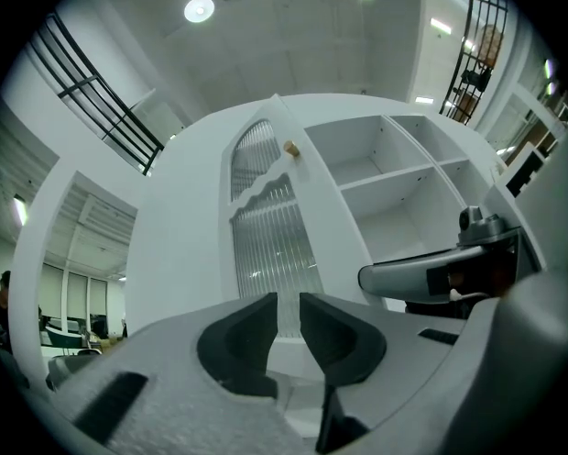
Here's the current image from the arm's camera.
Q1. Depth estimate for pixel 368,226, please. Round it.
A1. 20 in

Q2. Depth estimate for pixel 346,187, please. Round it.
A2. 13 in

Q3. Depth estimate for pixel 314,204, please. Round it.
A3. 7 in

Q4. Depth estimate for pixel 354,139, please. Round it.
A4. 21 in

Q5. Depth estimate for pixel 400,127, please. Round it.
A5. 14 in

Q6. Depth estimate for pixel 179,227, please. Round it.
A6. 30 in

